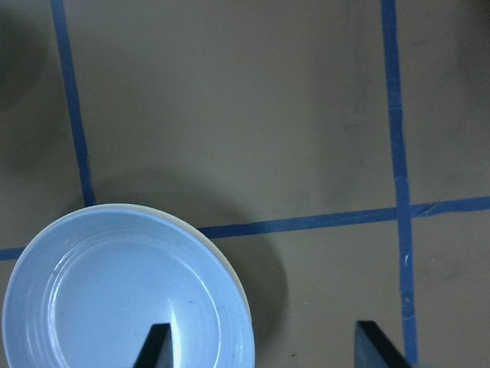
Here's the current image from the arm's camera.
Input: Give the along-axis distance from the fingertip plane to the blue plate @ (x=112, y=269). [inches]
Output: around 5.7in
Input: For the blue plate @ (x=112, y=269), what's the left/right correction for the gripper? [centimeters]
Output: 10.9cm left
